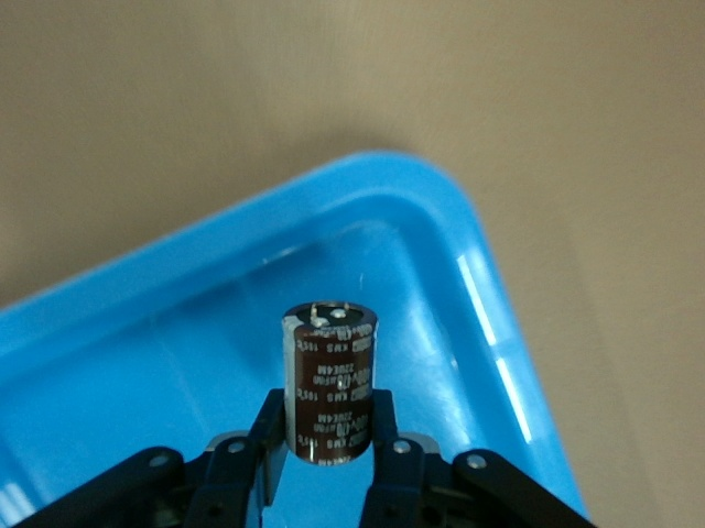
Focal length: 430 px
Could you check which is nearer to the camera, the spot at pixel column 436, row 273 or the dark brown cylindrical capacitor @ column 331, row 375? dark brown cylindrical capacitor @ column 331, row 375
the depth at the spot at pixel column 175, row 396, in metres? 0.180
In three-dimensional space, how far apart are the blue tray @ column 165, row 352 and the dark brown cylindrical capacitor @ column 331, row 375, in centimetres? 8.6
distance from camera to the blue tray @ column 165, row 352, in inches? 6.9
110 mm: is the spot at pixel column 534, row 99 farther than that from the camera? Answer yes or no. yes
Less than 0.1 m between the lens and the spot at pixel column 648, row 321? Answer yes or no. no
